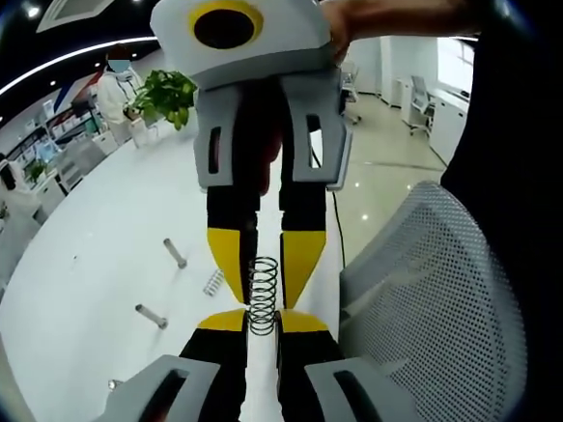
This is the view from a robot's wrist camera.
Operator: How far is the point at (154, 128) from me, looking through this camera? No need to be exact.
Robot: 0.88 m
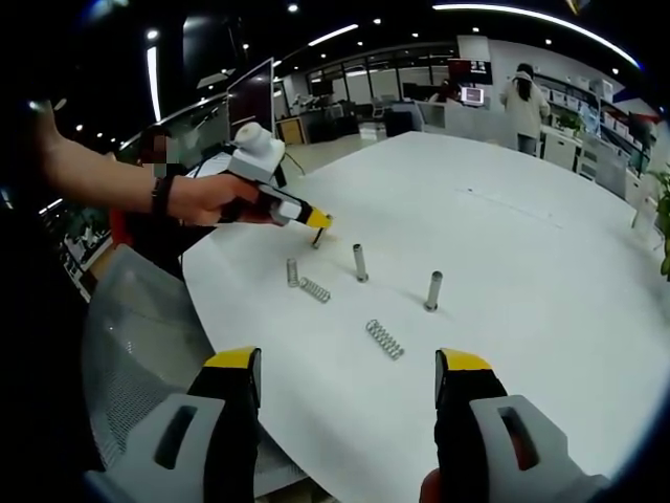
Operator: How far is the point at (240, 178) from me, looking through this camera? No need to be exact.
Robot: 0.26 m
